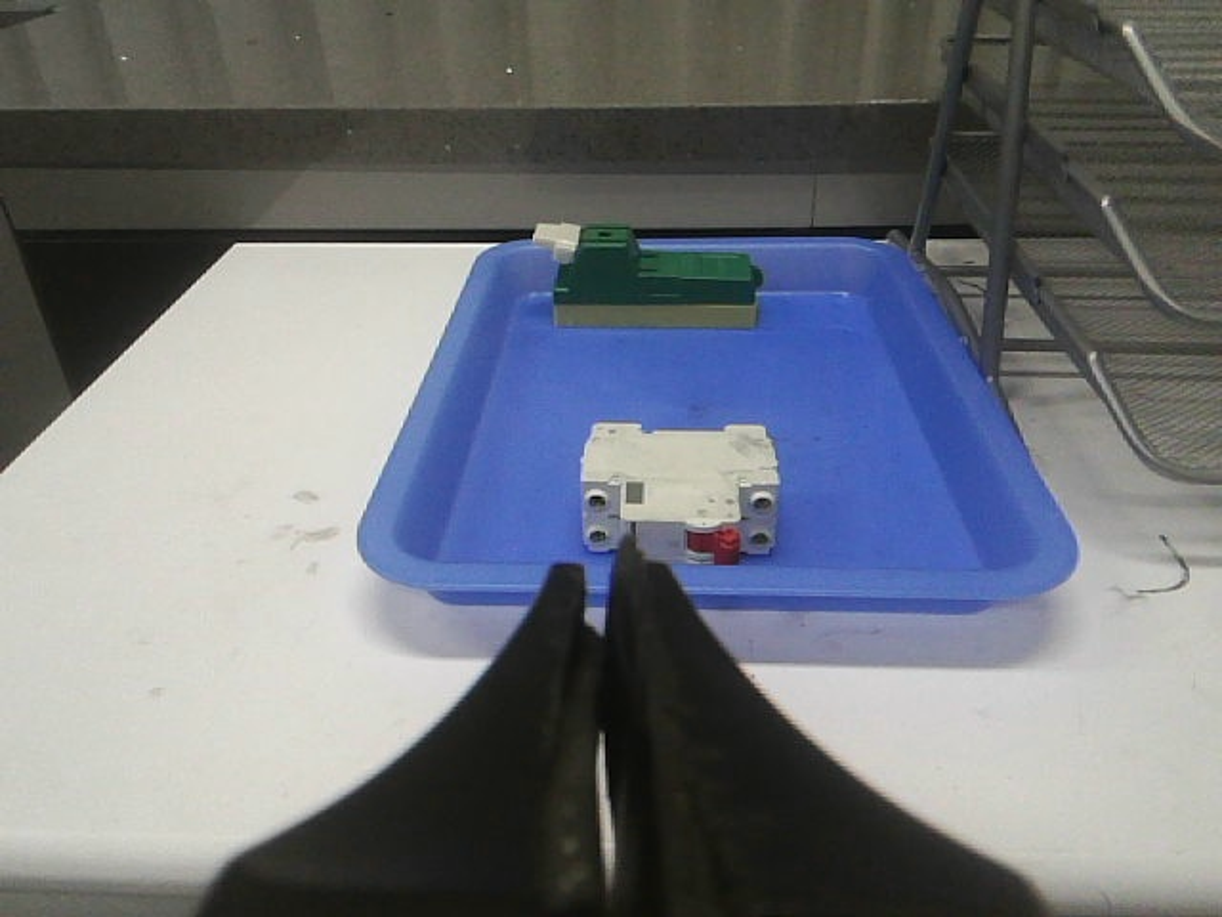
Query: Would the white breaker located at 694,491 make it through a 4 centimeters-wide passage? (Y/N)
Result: N
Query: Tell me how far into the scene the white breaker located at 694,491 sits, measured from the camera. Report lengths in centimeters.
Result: about 35.3 centimeters
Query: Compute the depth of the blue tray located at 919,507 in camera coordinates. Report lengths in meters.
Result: about 0.397 meters
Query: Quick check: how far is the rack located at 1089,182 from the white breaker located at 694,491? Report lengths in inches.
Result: about 7.7 inches
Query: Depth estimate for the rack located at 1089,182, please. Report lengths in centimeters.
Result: about 36.8 centimeters
